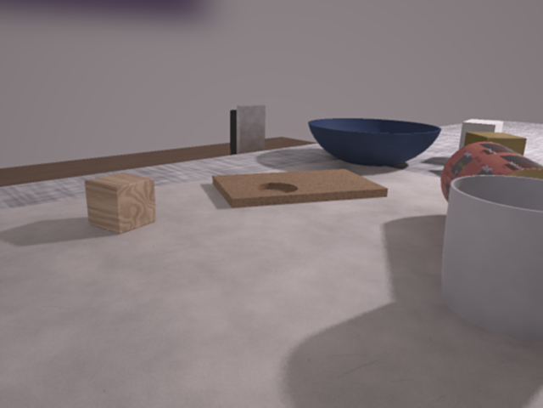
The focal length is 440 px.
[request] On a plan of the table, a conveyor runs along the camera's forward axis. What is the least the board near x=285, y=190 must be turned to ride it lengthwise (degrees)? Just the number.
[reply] 71
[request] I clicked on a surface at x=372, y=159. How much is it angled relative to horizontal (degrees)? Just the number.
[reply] 36
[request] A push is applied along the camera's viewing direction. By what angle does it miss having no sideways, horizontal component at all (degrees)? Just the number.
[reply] 73
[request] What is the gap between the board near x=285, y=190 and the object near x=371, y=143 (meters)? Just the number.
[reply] 0.042
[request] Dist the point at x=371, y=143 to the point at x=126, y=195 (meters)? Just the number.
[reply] 0.321
